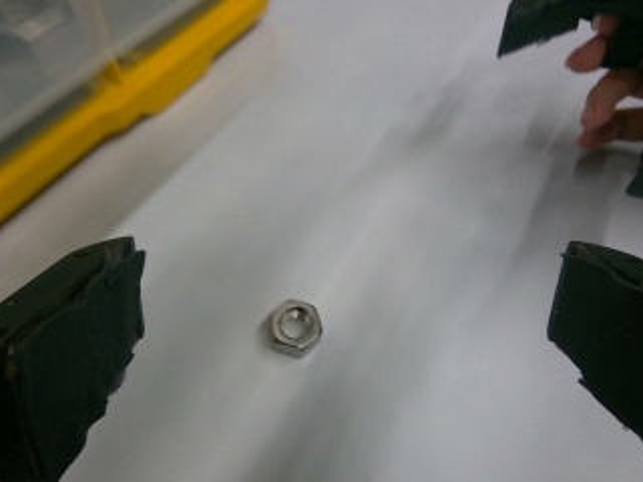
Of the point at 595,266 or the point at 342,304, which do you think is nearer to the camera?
the point at 595,266

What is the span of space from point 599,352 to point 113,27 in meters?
0.237

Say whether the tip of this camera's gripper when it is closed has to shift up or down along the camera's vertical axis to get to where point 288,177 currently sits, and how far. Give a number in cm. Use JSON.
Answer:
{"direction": "up", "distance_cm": 4.2}

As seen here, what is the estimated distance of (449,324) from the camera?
0.674ft

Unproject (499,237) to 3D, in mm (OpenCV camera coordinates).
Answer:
(94, -2, 235)

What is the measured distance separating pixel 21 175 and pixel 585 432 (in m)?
0.273

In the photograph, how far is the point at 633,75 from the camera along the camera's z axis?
22.5 cm

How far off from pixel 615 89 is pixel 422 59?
0.126 metres

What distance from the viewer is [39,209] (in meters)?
0.209

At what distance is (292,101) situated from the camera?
0.272 meters

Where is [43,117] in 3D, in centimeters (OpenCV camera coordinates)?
(-13.2, -5.9, 20.0)

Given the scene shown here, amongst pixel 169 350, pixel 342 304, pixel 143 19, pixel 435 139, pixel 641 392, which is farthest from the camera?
pixel 435 139

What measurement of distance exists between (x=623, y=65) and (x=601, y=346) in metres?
0.196

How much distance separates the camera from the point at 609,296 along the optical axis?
0.079m

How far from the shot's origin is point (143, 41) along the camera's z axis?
9.20 inches

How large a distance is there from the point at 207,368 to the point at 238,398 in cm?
1.8

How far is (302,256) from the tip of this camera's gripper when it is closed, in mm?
102

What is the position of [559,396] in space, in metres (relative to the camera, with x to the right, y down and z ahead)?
(0.104, 0.068, 0.194)

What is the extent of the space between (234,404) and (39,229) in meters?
0.127

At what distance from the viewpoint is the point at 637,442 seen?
0.188m

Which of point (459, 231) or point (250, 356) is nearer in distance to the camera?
point (250, 356)

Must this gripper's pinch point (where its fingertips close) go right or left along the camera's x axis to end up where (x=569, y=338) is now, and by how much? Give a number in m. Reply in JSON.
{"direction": "right", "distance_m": 0.044}

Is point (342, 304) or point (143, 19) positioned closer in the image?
point (342, 304)

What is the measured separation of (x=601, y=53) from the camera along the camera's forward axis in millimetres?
212

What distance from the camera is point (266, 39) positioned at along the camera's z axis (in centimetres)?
30.2

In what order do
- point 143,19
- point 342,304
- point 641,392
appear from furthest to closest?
point 143,19
point 342,304
point 641,392

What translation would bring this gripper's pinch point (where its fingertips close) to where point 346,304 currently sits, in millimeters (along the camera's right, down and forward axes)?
(6, 22, 91)
